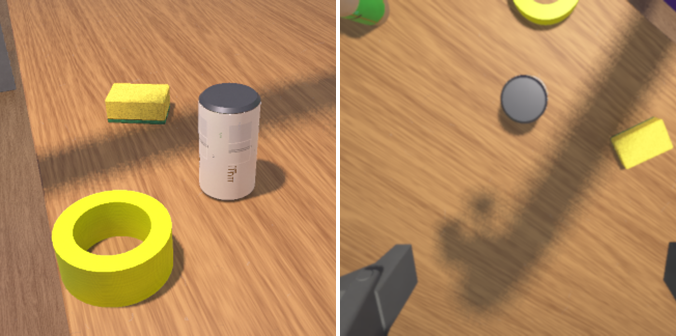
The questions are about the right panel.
Q1. closer to the fingers: the can near x=524, y=98 or the sponge near x=642, y=142
A1. the can

